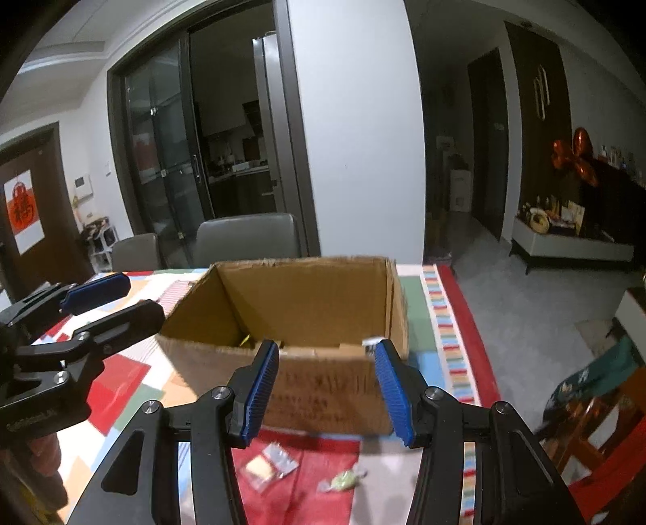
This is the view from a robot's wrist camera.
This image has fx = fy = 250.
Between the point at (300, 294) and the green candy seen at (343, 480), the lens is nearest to the green candy seen at (343, 480).
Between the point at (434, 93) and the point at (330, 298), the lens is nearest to the point at (330, 298).
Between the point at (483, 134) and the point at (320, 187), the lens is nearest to the point at (320, 187).
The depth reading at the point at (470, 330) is thirty-five centimetres.
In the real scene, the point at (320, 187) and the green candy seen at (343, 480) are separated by one hundred twenty-six centimetres, point to point.
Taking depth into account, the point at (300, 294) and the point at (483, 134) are three hundred fifteen centimetres apart.
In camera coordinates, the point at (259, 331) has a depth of thirty-seven centimetres.
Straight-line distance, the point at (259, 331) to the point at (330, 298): thirteen centimetres.
